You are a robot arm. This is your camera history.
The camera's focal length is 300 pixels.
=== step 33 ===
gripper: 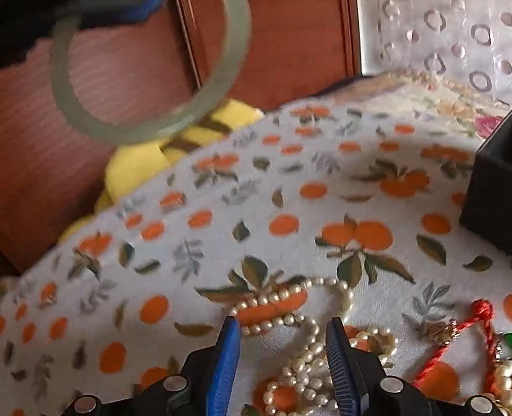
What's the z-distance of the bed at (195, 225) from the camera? 22.6 centimetres
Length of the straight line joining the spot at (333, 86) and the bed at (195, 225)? 106.8 centimetres
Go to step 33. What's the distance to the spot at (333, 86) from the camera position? 110.7 centimetres
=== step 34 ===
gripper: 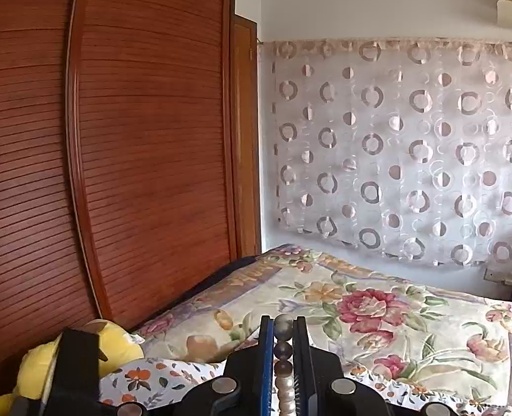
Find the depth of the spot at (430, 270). 176.6 centimetres
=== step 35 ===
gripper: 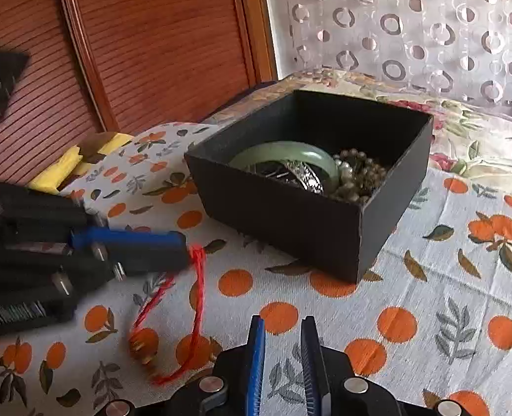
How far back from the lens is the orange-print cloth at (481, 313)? 12.3 centimetres
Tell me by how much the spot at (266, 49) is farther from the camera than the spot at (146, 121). 111.0 centimetres
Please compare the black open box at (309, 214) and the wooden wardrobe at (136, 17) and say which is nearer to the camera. the black open box
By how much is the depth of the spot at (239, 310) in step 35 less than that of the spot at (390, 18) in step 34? 144.6 centimetres
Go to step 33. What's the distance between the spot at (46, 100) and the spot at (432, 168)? 76.3 centimetres
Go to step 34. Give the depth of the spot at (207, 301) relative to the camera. 103.0 centimetres
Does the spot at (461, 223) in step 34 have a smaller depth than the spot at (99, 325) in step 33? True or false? false
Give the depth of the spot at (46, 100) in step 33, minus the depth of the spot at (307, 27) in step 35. -131.7 centimetres
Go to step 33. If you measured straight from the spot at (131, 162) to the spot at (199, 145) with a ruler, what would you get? 13.1 centimetres
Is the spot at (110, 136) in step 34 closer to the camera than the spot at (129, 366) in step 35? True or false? false
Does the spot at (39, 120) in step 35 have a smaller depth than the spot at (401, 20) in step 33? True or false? true
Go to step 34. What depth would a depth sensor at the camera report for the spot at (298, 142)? 218.6 centimetres
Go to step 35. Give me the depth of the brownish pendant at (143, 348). 15.3 centimetres
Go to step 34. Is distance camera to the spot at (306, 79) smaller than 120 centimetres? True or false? false
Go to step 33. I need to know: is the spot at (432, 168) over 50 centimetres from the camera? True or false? false
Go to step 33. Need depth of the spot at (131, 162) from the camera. 44.8 centimetres
